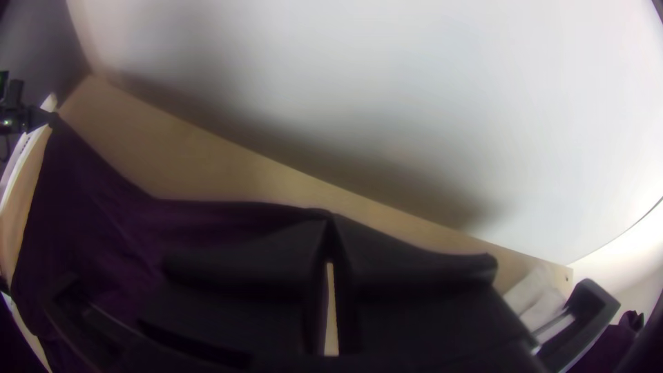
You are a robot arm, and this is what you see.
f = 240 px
Seen from the camera, point (284,110) lies at a depth of 36.7 centimetres.
In camera coordinates, point (272,49) has a depth of 28.5 centimetres.
Ranking point (231,110) and point (226,39) by depth, the farther comes out as point (231,110).
